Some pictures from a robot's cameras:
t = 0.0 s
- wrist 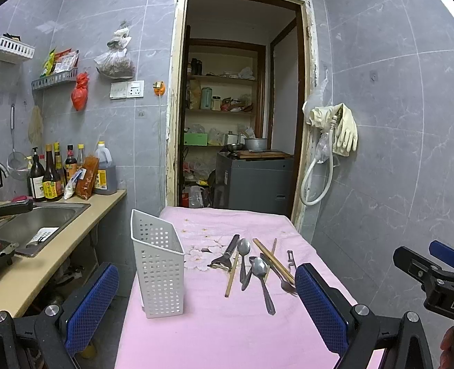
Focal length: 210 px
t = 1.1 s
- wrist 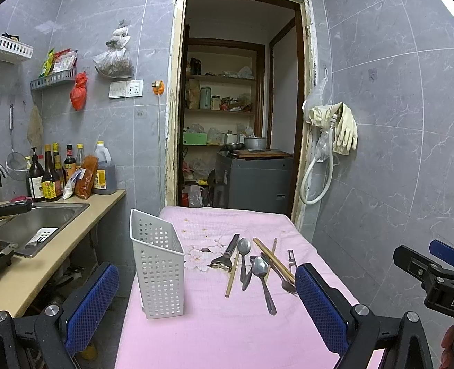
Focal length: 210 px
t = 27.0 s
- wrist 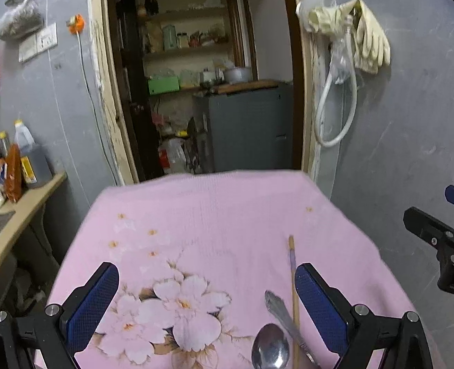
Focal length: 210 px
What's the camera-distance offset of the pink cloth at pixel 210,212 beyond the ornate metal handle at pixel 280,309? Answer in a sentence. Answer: That's about 15.6 cm.
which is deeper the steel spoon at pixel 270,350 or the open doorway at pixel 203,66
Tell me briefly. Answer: The open doorway, I'd say.
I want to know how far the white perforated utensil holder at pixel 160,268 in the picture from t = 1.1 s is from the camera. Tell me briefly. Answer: Close to 27.6 cm.
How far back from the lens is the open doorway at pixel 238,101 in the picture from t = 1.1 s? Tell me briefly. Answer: Depth: 222.6 cm.
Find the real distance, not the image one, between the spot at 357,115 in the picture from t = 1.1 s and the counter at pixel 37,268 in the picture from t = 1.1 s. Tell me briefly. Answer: Just about 126.6 cm.
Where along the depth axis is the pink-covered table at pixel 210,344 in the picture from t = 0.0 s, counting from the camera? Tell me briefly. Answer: Somewhere near 26.4 cm.
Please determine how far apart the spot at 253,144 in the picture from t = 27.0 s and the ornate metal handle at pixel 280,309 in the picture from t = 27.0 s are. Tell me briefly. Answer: Around 98.3 cm, point to point.
